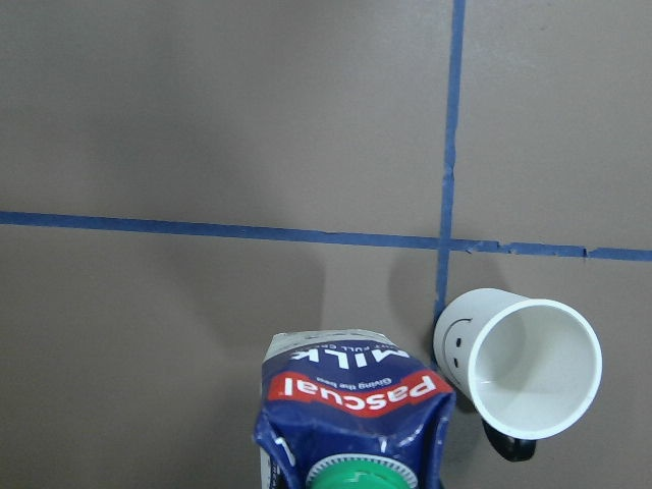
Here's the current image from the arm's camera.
The estimated depth of point column 556, row 171 from the camera is forty-one centimetres.
The camera is separated from point column 476, row 67 by thirty-nine centimetres.
The distance from point column 310, row 59 to point column 140, row 372 is twenty-nine centimetres.
